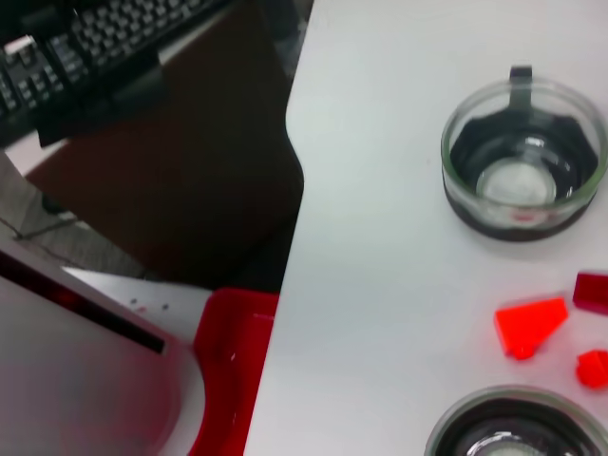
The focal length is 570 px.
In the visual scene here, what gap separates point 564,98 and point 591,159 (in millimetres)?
33

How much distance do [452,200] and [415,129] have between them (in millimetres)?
65

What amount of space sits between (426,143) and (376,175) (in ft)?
0.114

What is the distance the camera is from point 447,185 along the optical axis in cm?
29.5

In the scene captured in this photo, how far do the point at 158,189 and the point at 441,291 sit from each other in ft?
1.881

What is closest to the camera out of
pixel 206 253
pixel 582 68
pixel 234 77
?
pixel 582 68

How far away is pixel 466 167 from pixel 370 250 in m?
0.068

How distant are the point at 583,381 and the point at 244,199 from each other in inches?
28.49

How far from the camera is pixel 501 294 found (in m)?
0.293

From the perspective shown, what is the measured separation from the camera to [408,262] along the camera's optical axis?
311mm

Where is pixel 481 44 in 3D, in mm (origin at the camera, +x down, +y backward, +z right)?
(-116, -361, 107)

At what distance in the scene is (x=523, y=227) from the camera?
0.919ft

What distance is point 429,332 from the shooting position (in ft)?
0.962

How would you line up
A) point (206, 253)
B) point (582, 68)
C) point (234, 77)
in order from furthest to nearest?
point (206, 253) → point (234, 77) → point (582, 68)

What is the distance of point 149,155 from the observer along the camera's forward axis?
2.435 feet

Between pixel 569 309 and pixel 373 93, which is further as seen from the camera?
pixel 373 93

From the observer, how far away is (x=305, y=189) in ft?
1.133

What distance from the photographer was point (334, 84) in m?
0.375

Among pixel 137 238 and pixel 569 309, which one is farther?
pixel 137 238

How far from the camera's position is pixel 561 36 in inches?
13.76

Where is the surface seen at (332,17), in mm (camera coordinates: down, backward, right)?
(-147, -400, 15)

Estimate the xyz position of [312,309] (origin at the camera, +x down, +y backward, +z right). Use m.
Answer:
(0.043, -0.313, 0.001)
